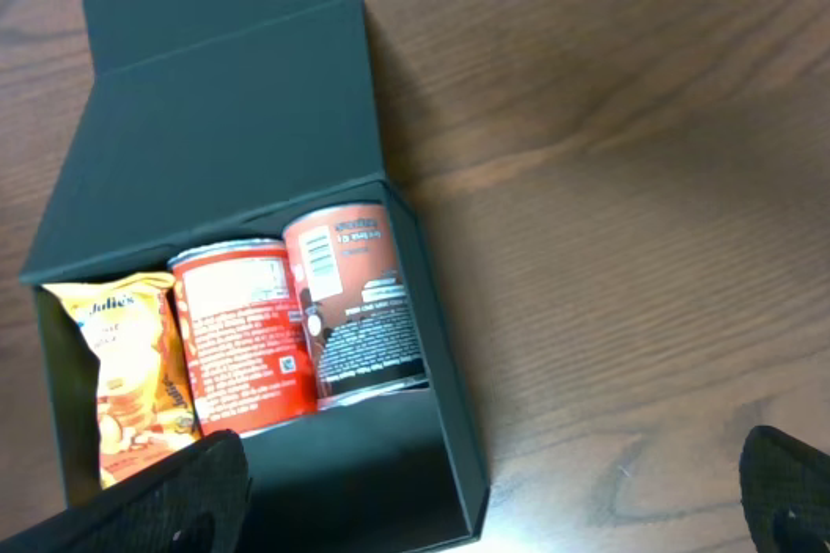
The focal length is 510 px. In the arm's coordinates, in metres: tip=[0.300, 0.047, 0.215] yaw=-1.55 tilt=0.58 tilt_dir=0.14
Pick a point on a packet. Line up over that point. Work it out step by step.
Packet: at (118, 311)
Spot straight below the gripper: (516, 391)
Offset right in the picture ≈ -0.202 m
Offset up in the picture ≈ 0.042 m
Picture right, in the arm's axes = (cos(yaw), sin(yaw)) = (cos(-1.55), sin(-1.55)) = (0.021, -1.000)
Picture up, in the arm's axes = (-sin(yaw), cos(yaw)) = (1.000, 0.021)
Move = offset right × picture right + offset up × picture up = -0.202 × (0.021, -1.000) + 0.042 × (1.000, 0.021) = (0.038, 0.203) m
New position = tip + move = (0.300, 0.047) + (0.038, 0.203) = (0.338, 0.250) m
Distance to move = √(0.038² + 0.203²) = 0.207 m
Lined up before the move (within 0.02 m)? 0.207 ≥ 0.02, so no
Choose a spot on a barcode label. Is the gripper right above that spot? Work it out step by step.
Barcode label: at (318, 242)
Spot straight below the gripper: (516, 391)
Offset right in the picture ≈ -0.100 m
Offset up in the picture ≈ 0.079 m
Picture right, in the arm's axes = (cos(yaw), sin(yaw)) = (cos(-1.55), sin(-1.55)) = (0.021, -1.000)
Picture up, in the arm's axes = (-sin(yaw), cos(yaw)) = (1.000, 0.021)
Move = offset right × picture right + offset up × picture up = -0.100 × (0.021, -1.000) + 0.079 × (1.000, 0.021) = (0.077, 0.102) m
New position = tip + move = (0.300, 0.047) + (0.077, 0.102) = (0.377, 0.149) m
Distance to move = √(0.077² + 0.102²) = 0.128 m
Lined up (within 0.02 m)? 0.128 ≥ 0.02, so no
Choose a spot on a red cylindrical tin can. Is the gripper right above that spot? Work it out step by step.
Red cylindrical tin can: at (236, 300)
Spot straight below the gripper: (516, 391)
Offset right in the picture ≈ -0.144 m
Offset up in the picture ≈ 0.049 m
Picture right, in the arm's axes = (cos(yaw), sin(yaw)) = (cos(-1.55), sin(-1.55)) = (0.021, -1.000)
Picture up, in the arm's axes = (-sin(yaw), cos(yaw)) = (1.000, 0.021)
Move = offset right × picture right + offset up × picture up = -0.144 × (0.021, -1.000) + 0.049 × (1.000, 0.021) = (0.046, 0.145) m
New position = tip + move = (0.300, 0.047) + (0.046, 0.145) = (0.346, 0.192) m
Distance to move = √(0.046² + 0.145²) = 0.152 m
Lined up (within 0.02 m)? 0.152 ≥ 0.02, so no
